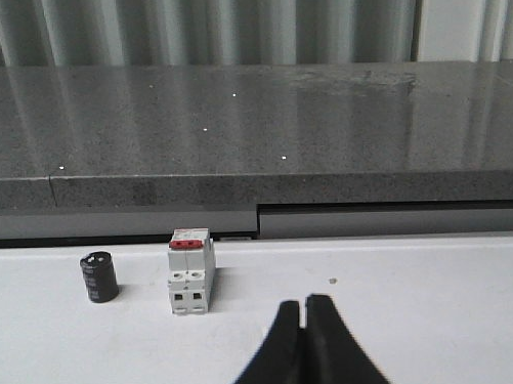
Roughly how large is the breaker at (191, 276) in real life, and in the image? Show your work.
Real size ≈ 8.4 cm
Opposite edges: (191, 228), (191, 312)
Size in the image = 312 - 228 = 84 px
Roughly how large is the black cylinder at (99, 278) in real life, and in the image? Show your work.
Real size ≈ 5.1 cm
Opposite edges: (93, 252), (105, 301)
Size in the image = √((105 - 93)² + (301 - 252)²) = 50 px
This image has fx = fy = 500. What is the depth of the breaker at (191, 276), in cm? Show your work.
Distance = focal length × real size / size in the image = 500 × 8.4 / 84 = 50.0 cm
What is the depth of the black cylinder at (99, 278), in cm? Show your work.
Distance = focal length × real size / size in the image = 500 × 5.1 / 50 = 51.0 cm
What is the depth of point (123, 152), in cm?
63.4
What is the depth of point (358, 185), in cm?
58.5
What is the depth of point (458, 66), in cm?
107.8
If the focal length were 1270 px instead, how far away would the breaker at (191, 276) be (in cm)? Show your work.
Distance = focal length × real size / size in the image = 1270 × 8.4 / 84 = 127.0 cm
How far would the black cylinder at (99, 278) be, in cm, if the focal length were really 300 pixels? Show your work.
Distance = focal length × real size / size in the image = 300 × 5.1 / 50 = 30.6 cm
